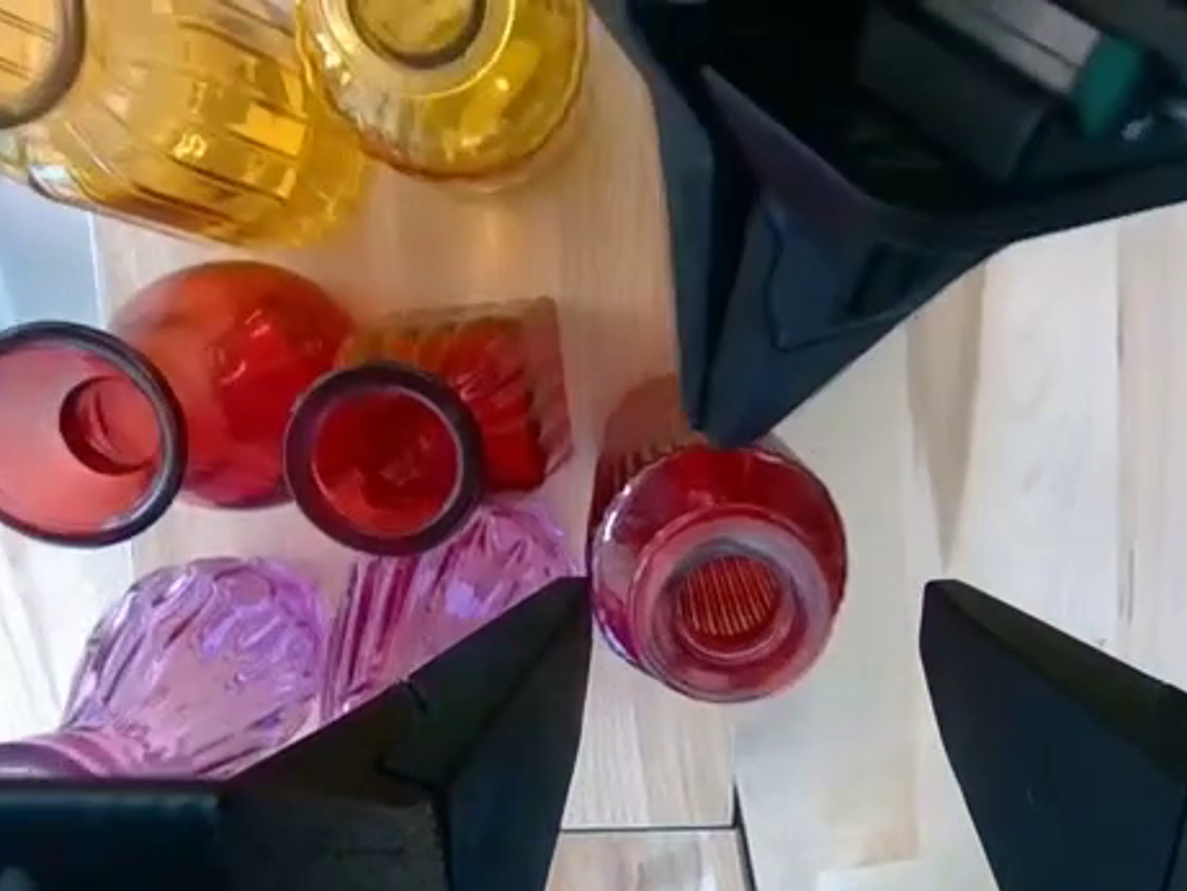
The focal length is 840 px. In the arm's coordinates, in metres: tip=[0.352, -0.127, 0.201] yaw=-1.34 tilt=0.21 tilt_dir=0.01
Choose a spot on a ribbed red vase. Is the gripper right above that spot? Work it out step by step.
Ribbed red vase: at (719, 572)
Spot straight below the gripper: (739, 545)
Error right in the image ~ -0.003 m
Error up in the image ~ -0.005 m
Image right, in the arm's axes = (cos(yaw), sin(yaw)) = (cos(-1.34), sin(-1.34)) = (0.229, -0.973)
Image up, in the arm's axes = (-sin(yaw), cos(yaw)) = (0.973, 0.229)
Move = error right * image right + error up * image up = -0.003 * (0.229, -0.973) + (-0.005) * (0.973, 0.229) = (-0.006, 0.002) m
Target = tip + move = (0.352, -0.127) + (-0.006, 0.002) = (0.346, -0.125) m
Length of the move = sqrt((-0.006)**2 + 0.002**2) = 0.006 m
Lined up (within 0.02 m)? 0.006 < 0.02, so yes
